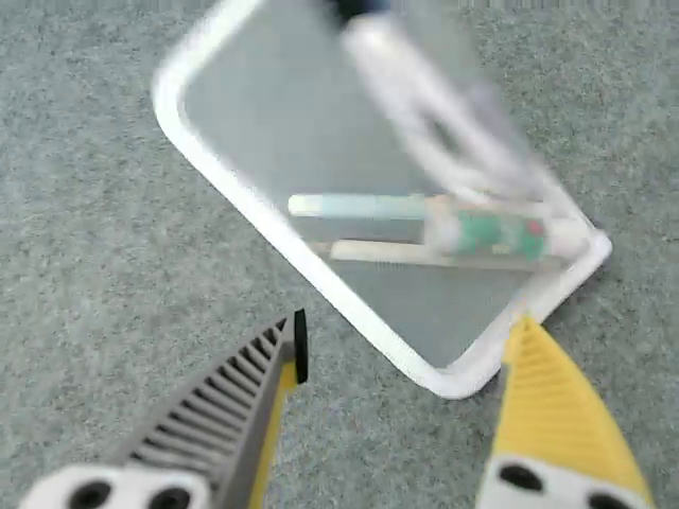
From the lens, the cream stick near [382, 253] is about 10.6 inches away.
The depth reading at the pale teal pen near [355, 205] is 10.9 inches.
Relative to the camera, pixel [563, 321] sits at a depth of 10.2 inches.
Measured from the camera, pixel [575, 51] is 12.0 inches away.
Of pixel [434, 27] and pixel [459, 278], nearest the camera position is pixel [459, 278].
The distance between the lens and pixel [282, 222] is 10.8 inches.
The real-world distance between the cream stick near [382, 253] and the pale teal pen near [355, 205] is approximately 1.3 inches.
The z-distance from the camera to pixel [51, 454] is 9.7 inches.
